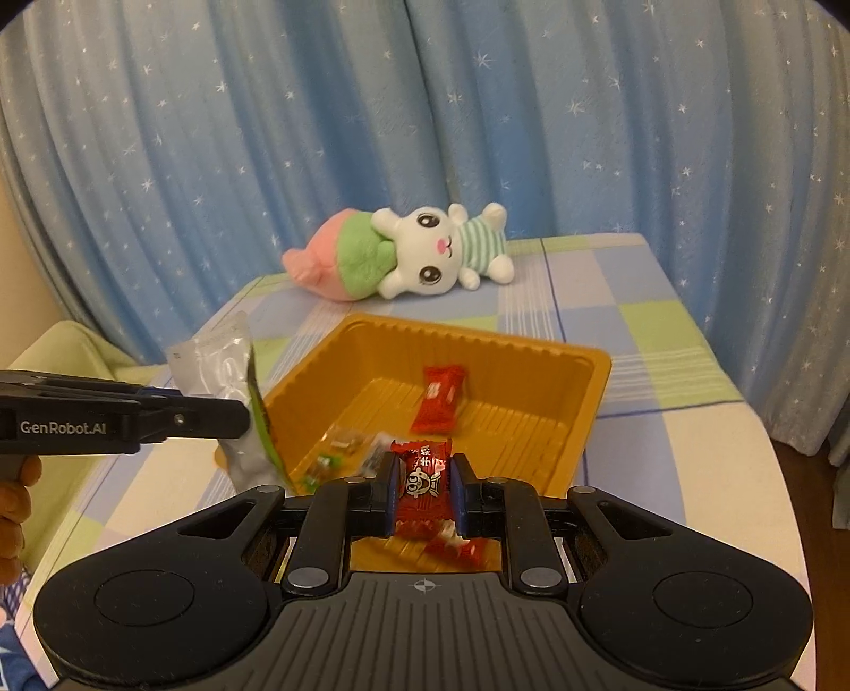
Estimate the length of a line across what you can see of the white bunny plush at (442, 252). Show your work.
True size ≈ 11.4 cm
Edge pixels: (439, 209), (446, 291)
Size in the image = sqrt((446 - 439)^2 + (291 - 209)^2) = 82 px
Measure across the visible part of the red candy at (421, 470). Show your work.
True size ≈ 2.9 cm
Edge pixels: (420, 441), (423, 520)
Size in the image = sqrt((423 - 420)^2 + (520 - 441)^2) = 79 px
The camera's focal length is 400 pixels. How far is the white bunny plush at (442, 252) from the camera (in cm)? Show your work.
Depth = focal length * true size / size in the image = 400 * 11.4 / 82 = 55.6 cm
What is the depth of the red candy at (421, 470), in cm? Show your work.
Depth = focal length * true size / size in the image = 400 * 2.9 / 79 = 14.7 cm
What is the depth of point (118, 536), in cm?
33.0
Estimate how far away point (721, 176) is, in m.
0.54
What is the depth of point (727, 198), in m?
0.56
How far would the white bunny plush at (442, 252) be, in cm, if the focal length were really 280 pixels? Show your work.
Depth = focal length * true size / size in the image = 280 * 11.4 / 82 = 38.9 cm
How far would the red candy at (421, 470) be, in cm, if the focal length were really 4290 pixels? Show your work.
Depth = focal length * true size / size in the image = 4290 * 2.9 / 79 = 157.5 cm
